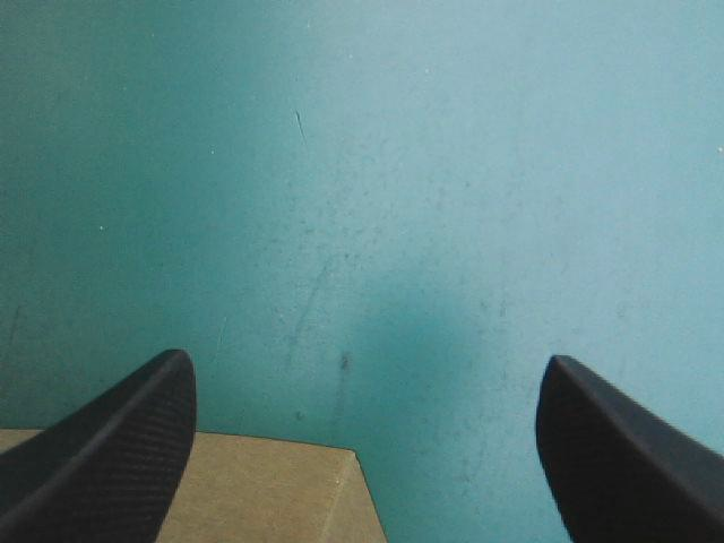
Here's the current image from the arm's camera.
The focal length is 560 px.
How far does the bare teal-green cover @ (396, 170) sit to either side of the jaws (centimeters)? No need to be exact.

right by 2 cm

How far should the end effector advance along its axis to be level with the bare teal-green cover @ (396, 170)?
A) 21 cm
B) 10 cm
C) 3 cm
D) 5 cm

A

